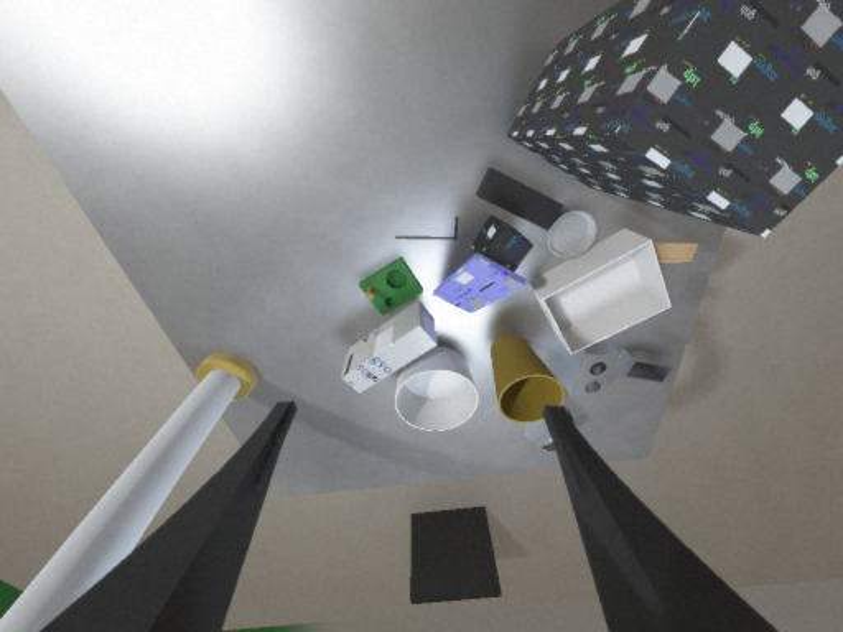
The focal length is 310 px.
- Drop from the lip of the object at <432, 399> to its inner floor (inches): 2.6
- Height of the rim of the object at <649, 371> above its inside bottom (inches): 1.2
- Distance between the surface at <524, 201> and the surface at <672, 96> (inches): 8.9
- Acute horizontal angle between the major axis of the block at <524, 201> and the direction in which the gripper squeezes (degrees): 23
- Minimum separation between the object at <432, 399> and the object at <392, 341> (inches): 1.0
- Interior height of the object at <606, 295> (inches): 2.1
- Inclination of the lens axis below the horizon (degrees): 60
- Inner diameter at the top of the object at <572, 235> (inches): 2.4
